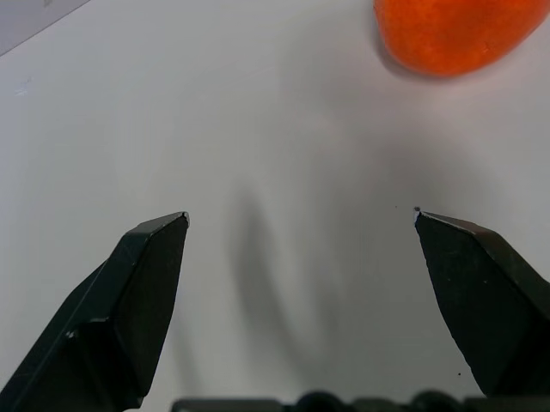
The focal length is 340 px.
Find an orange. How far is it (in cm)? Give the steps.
Location: (440, 38)
Endpoints: (382, 38), (524, 38)
Size in pixels = 524 - 382 = 142 px
Actual size ≈ 5.6 cm
Distance = focal length · actual size / size in pixels = 340 · 5.6 / 142 = 13.4 cm
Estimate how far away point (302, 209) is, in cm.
16.1
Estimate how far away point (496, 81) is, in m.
0.15
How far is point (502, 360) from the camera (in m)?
0.07
